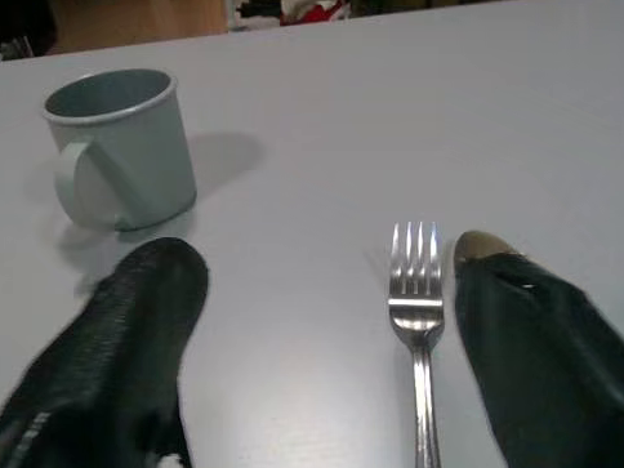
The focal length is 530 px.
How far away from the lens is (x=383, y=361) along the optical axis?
0.23 m

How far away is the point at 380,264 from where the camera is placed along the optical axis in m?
0.28

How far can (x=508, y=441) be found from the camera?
8.3cm

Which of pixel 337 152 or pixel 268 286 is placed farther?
pixel 337 152

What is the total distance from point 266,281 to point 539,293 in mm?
210

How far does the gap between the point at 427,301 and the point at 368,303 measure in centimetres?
2.9

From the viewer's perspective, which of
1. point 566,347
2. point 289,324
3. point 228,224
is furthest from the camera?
point 228,224

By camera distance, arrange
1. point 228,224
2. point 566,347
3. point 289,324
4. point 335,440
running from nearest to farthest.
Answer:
point 566,347
point 335,440
point 289,324
point 228,224

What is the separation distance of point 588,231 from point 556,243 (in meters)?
0.02

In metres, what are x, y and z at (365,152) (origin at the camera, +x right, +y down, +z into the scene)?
(0.038, -0.058, 0.382)

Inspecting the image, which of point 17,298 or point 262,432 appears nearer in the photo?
point 262,432

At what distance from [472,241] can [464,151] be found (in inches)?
4.63

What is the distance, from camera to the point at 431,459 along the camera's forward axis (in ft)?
0.64

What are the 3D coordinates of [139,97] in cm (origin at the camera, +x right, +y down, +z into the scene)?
(-11.3, -9.0, 34.0)

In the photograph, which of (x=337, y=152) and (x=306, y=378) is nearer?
(x=306, y=378)

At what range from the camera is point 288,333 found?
0.25m

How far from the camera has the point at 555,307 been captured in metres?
0.07

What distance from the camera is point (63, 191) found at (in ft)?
0.89

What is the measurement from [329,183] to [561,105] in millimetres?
205

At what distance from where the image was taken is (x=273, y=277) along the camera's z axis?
28.2 centimetres

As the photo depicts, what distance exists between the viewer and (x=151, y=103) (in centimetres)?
28.9

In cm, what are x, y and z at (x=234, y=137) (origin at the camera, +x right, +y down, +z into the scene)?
(-6.2, -7.6, 41.7)

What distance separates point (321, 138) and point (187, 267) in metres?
0.32
